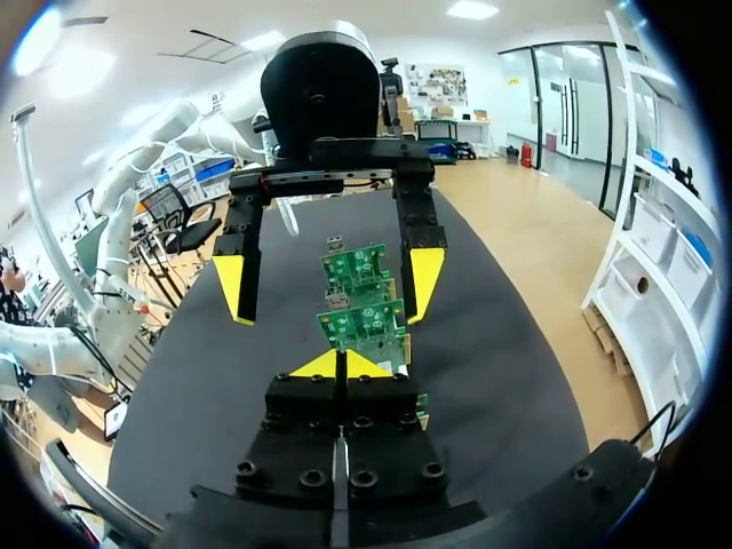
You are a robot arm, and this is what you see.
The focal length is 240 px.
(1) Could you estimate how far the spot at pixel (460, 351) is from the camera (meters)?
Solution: ~0.276 m
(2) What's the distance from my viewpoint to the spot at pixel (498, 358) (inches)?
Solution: ~9.9 in
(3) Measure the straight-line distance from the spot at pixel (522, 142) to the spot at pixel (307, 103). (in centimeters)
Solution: ~482.9 cm
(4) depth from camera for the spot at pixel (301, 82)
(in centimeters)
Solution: ~9.9 cm
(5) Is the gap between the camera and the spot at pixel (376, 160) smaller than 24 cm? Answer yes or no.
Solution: yes
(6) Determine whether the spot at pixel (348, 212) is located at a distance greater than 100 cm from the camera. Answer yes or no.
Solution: no
